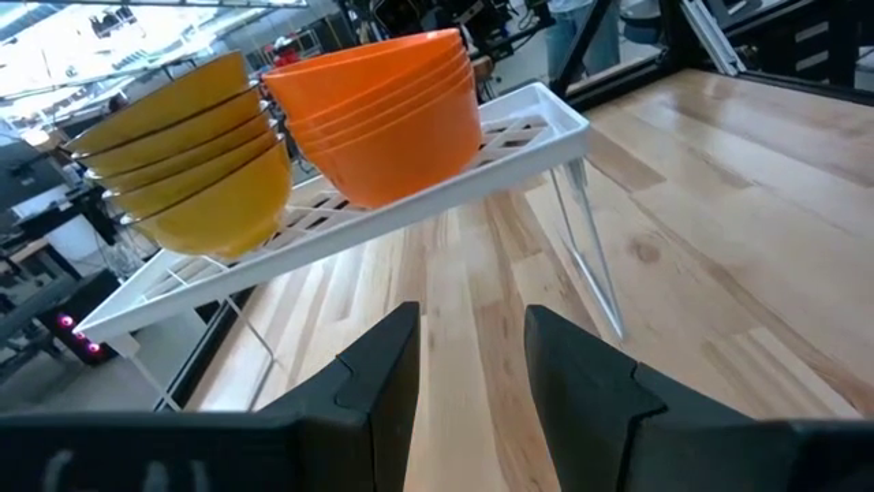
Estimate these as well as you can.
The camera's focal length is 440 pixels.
Robot, how far forward along the gripper's pointing direction is the orange mini bowl seen at 414,152 from your fingertips? [inches] Just the number.
Answer: 6.0
Do we move right or left to line up with the orange mini bowl seen at 414,152?
Answer: left
